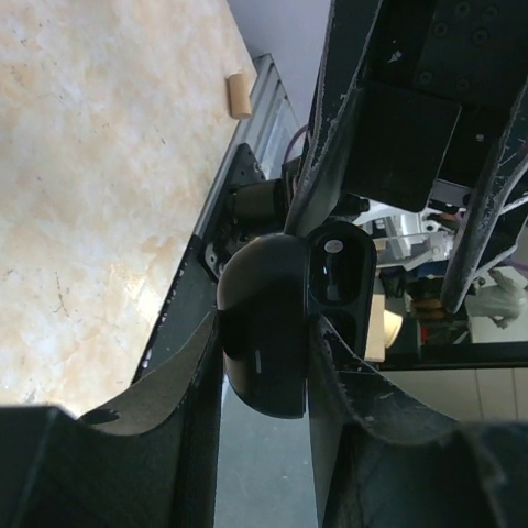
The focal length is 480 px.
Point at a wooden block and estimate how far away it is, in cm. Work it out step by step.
Position in the image: (238, 83)
Endpoints: (238, 74), (240, 119)
Span in the image = √((240 − 238)² + (119 − 74)²) = 45 px
True span ≈ 5.8 cm
Distance from the camera = focal length × true span / span in the image = 480 × 5.8 / 45 = 61.9 cm
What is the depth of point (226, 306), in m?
0.134
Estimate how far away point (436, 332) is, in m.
4.302
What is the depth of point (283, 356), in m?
0.135
